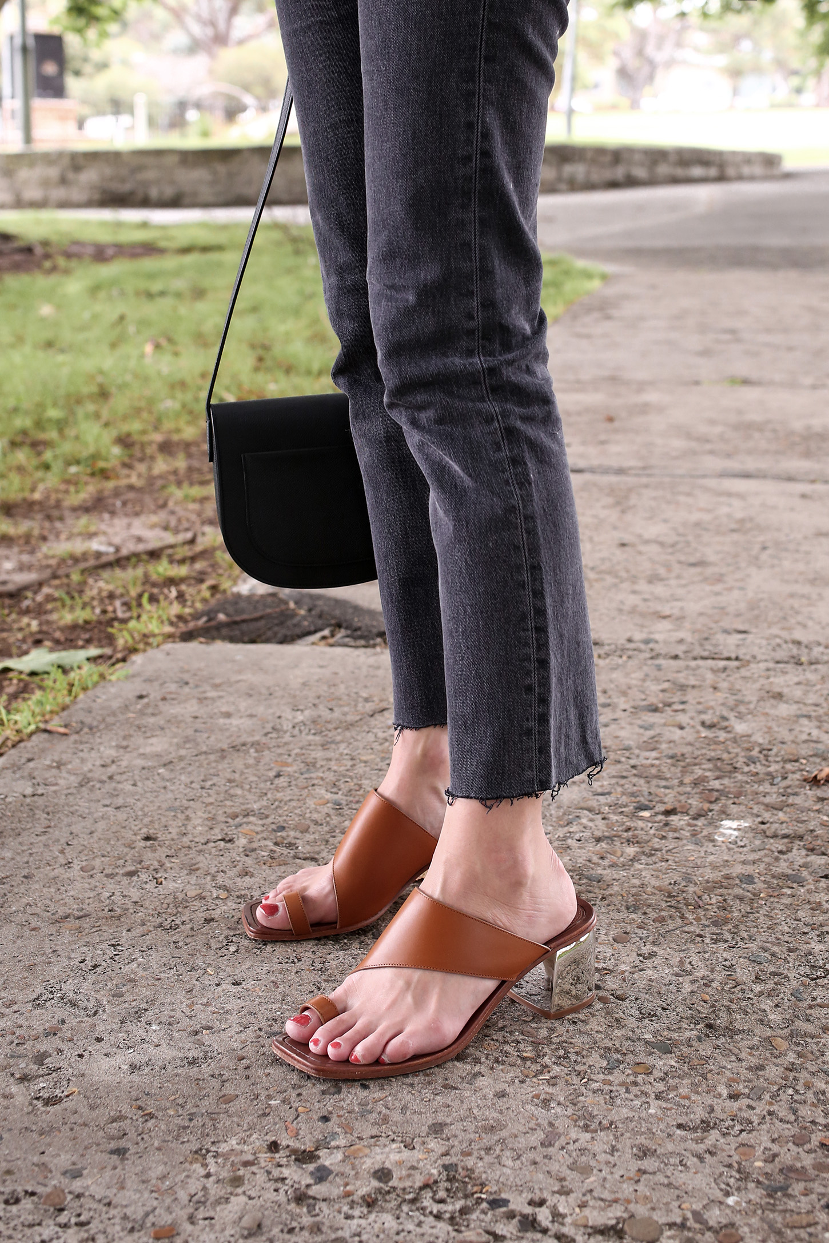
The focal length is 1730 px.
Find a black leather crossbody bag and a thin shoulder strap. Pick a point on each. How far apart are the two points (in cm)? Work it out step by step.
Black leather crossbody bag: at (289, 470), depth ≈ 127.2 cm
Thin shoulder strap: at (251, 234), depth ≈ 128.1 cm
Difference across the image ≈ 17.8 cm
Depth difference = 128.1 - 127.2 = 0.9 cm
Total distance = sqrt(difference across the image^2 + depth difference^2) = sqrt(17.8^2 + 0.9^2) = 17.8 cm
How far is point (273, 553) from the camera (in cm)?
127.2
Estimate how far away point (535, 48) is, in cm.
107.4
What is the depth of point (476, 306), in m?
1.10
